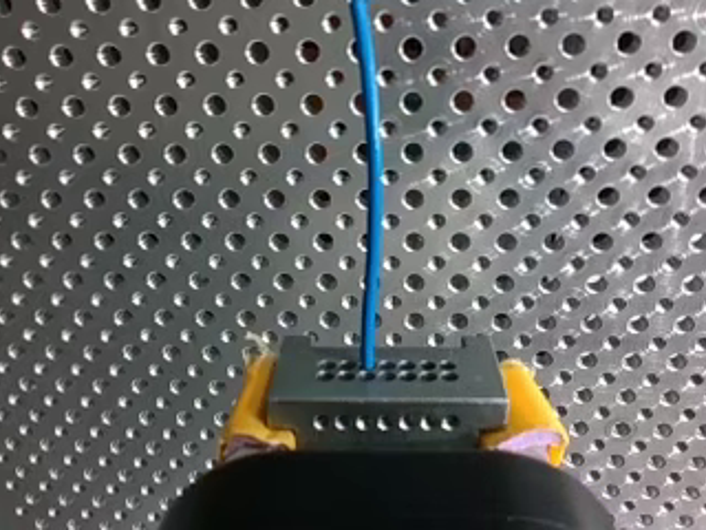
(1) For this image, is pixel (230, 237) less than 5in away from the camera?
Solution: no
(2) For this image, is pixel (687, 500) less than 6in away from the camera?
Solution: no
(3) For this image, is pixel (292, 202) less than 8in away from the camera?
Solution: no
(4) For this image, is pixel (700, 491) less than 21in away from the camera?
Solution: yes
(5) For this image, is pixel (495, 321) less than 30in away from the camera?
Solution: yes
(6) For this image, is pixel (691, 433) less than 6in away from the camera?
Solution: no
